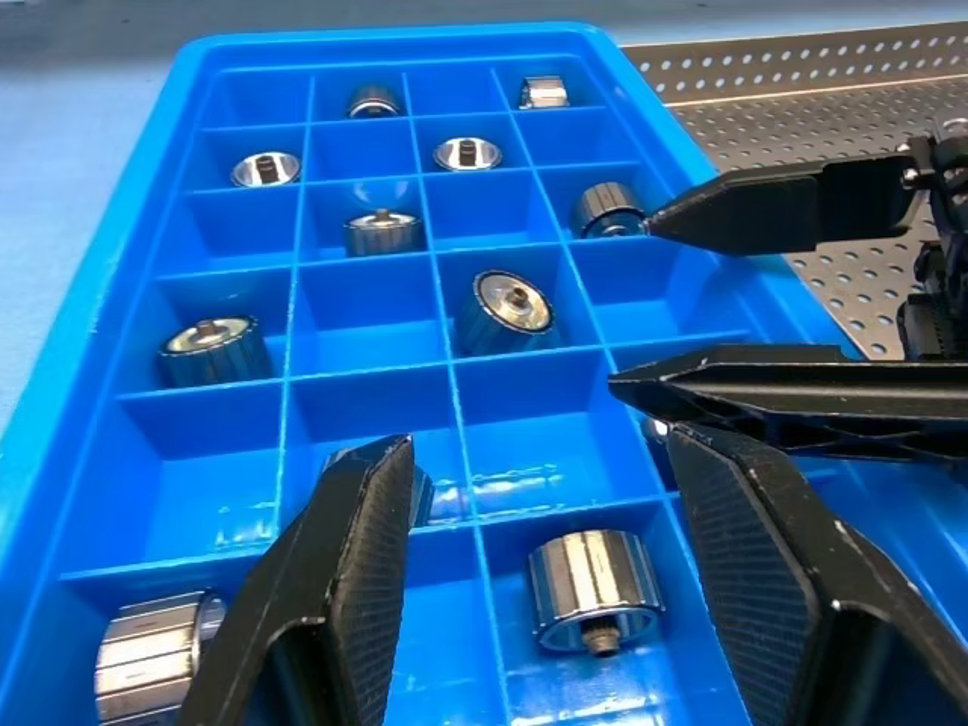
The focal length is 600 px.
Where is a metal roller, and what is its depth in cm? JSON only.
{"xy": [593, 581], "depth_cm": 14.7}
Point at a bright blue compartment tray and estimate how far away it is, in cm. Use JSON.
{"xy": [142, 490], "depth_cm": 17.7}
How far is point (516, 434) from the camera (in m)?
0.21
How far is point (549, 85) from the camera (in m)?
0.32
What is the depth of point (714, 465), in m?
0.09
